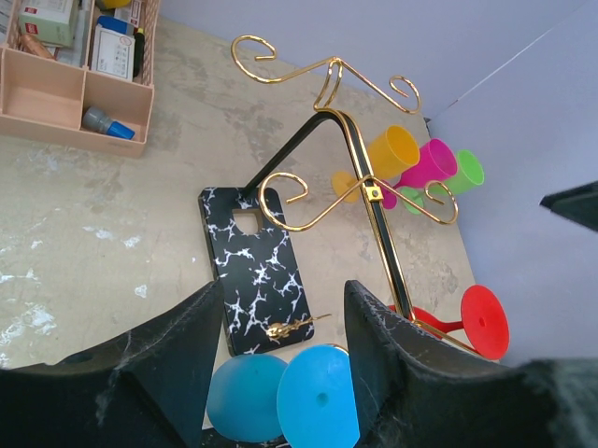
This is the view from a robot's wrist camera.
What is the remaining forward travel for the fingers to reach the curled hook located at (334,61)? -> approx. 32.2 centimetres
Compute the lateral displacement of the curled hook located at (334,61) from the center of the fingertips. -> right 4.5 centimetres
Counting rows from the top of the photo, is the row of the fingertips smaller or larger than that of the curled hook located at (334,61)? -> larger
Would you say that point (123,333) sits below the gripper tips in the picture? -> yes
